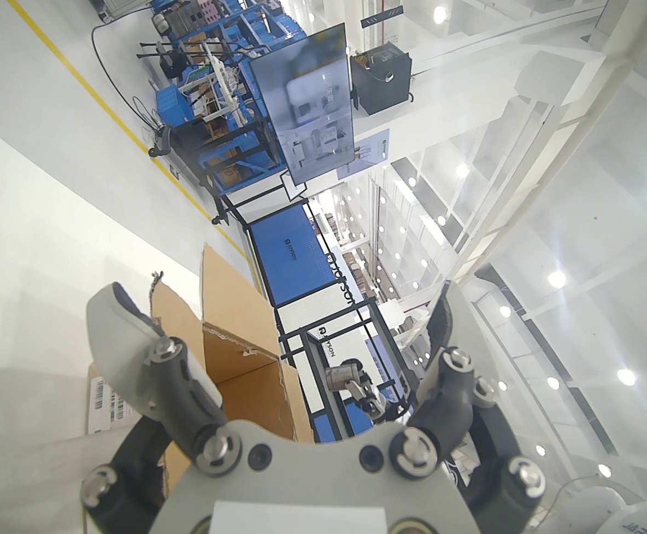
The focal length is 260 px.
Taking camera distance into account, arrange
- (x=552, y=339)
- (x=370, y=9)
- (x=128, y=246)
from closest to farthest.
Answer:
(x=128, y=246) < (x=370, y=9) < (x=552, y=339)

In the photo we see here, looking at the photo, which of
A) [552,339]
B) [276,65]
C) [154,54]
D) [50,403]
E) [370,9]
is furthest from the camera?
[552,339]

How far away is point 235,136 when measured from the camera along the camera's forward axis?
2.585m

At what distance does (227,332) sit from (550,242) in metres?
9.188

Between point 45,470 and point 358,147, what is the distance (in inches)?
162.39

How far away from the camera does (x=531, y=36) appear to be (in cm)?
374.7

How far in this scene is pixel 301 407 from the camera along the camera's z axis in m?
0.603

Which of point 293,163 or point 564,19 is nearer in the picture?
point 293,163

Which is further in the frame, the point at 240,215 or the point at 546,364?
the point at 546,364

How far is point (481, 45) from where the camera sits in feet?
12.459

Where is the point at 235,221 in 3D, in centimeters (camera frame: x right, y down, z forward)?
(-130.1, -67.6, 383.3)

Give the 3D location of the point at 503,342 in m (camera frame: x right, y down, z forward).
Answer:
(5.921, 2.491, 8.458)

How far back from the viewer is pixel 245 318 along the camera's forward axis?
443 millimetres

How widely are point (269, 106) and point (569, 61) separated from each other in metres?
4.379

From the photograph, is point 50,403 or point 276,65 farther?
point 276,65

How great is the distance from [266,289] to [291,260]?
0.558m

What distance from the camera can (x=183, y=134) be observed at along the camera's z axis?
236.8 cm

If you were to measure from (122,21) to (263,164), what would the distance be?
2144mm

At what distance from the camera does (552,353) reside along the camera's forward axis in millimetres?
7925

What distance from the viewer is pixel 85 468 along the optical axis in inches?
9.40

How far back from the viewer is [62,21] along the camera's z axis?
60.74 inches

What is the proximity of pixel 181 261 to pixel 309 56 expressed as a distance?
1954 millimetres

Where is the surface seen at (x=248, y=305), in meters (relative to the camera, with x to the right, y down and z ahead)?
(-0.139, 0.071, 0.482)
